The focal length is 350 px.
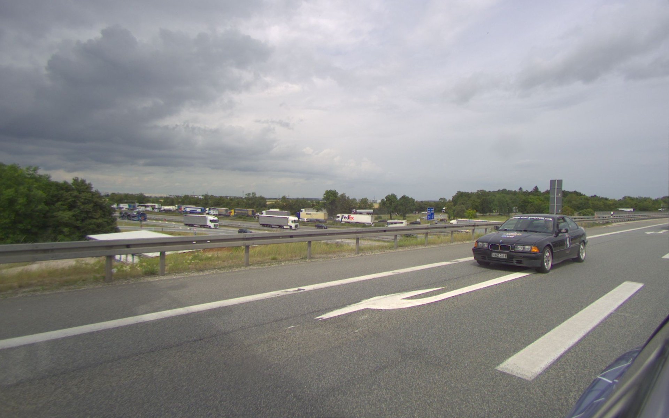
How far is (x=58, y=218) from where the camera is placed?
69537mm

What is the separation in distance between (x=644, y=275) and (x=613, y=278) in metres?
1.05

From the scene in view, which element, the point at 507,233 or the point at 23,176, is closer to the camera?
the point at 507,233

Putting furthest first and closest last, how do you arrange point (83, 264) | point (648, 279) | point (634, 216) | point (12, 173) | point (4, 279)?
1. point (12, 173)
2. point (634, 216)
3. point (83, 264)
4. point (4, 279)
5. point (648, 279)

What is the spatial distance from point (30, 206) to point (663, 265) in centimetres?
8615

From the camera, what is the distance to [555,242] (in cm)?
825

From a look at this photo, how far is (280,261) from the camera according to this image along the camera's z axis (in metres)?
9.34

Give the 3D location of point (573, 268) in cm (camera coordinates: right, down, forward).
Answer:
(584, 147, 830)

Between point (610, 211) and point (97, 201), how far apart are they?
94.0 metres

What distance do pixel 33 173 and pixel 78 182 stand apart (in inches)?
313

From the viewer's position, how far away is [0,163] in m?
64.5

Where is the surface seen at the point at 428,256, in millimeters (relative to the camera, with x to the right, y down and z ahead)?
(2875, 1453, 10068)

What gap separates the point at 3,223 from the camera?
6304 cm

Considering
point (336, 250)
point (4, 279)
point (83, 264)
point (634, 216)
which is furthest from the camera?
point (634, 216)

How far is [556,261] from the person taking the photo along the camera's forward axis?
8397mm

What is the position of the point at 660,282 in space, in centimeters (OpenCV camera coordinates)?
(667, 150, 699)

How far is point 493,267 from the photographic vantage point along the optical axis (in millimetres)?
8530

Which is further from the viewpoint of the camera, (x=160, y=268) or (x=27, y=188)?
(x=27, y=188)

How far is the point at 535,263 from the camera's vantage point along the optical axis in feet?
26.3

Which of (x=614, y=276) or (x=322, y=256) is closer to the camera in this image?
(x=614, y=276)

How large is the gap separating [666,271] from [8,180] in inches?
3421

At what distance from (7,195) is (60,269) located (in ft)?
238

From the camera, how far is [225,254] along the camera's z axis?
38.6 ft
